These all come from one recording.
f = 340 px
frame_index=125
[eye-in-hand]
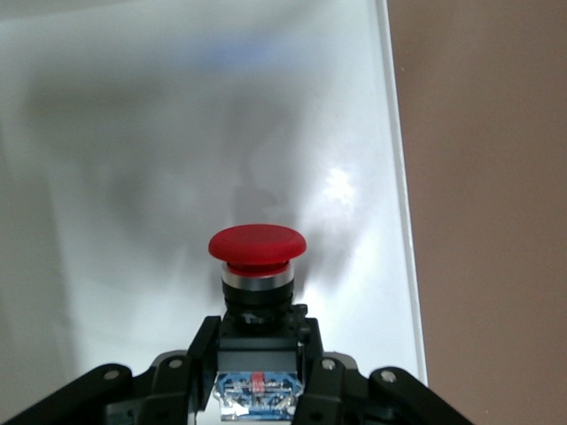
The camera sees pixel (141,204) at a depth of 0.246 m.
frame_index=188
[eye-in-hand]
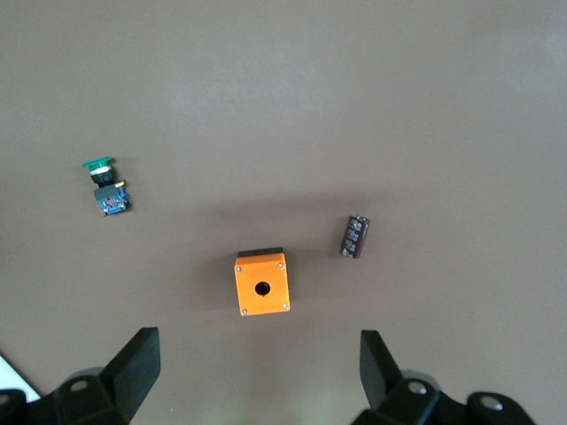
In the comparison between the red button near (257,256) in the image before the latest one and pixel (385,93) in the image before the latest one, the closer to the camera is the red button near (257,256) in the image before the latest one.
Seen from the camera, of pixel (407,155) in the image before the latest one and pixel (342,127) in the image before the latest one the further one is pixel (407,155) in the image before the latest one.
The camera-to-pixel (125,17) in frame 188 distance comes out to 0.452 m.
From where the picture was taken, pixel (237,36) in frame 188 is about 0.466 m away.
